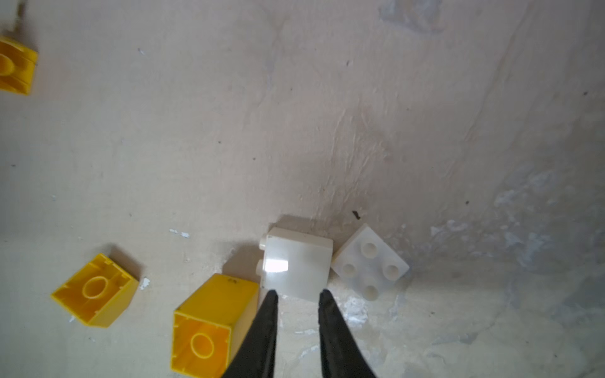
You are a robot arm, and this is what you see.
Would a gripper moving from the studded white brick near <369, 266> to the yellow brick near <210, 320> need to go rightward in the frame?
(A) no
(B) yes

(A) no

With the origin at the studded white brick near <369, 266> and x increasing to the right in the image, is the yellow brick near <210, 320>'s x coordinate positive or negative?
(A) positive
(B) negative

(B) negative

